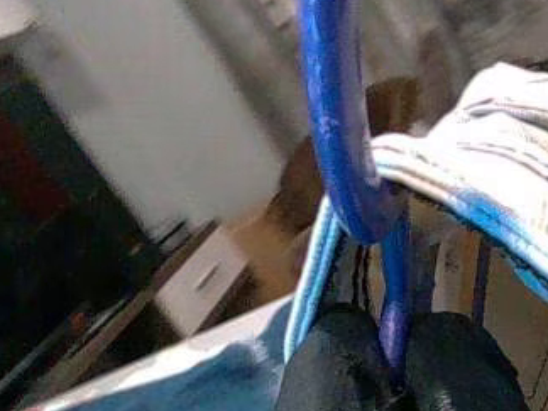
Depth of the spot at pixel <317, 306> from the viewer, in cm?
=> It's 8.6 centimeters away.
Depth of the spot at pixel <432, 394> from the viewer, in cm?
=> It's 7.2 centimeters away.
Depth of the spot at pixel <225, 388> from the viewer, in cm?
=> It's 69.9 centimeters away.
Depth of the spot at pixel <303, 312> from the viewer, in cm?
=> It's 8.7 centimeters away.
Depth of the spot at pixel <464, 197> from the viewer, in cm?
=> It's 8.2 centimeters away.
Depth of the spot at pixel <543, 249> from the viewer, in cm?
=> It's 7.8 centimeters away.
